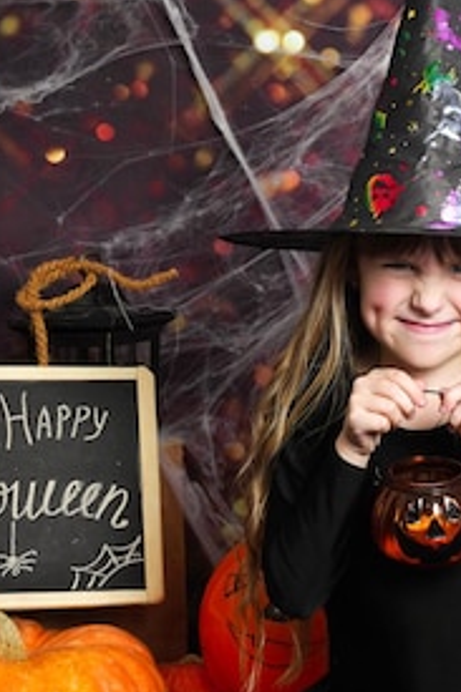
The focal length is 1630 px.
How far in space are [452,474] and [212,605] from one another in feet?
2.34

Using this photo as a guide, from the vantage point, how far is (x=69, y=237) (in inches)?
122

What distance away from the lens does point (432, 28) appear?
2082 millimetres

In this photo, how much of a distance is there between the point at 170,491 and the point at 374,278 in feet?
3.12

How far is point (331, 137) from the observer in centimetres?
310

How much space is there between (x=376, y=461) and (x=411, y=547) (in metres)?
0.20

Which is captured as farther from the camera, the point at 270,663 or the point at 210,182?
the point at 210,182

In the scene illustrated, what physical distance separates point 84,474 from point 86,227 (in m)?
0.56

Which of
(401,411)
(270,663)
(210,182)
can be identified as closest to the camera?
(401,411)

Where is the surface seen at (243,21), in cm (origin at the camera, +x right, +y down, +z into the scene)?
(2, -62, 308)

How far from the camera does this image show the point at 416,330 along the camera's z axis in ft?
6.72

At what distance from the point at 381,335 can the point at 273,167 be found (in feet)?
3.54

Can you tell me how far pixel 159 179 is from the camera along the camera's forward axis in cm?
310

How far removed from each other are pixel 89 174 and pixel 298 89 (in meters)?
0.43

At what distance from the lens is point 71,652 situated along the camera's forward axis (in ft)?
7.95

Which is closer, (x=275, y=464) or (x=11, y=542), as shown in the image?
(x=275, y=464)

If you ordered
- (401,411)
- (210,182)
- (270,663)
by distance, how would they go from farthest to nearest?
(210,182)
(270,663)
(401,411)

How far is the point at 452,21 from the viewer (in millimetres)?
2098

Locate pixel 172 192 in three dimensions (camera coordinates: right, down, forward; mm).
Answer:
(-110, -292, 3103)

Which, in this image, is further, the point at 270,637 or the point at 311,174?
the point at 311,174

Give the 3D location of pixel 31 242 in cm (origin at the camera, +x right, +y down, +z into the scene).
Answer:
(-38, -20, 311)

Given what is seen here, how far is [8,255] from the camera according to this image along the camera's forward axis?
3.12 metres

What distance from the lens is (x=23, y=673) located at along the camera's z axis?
235cm
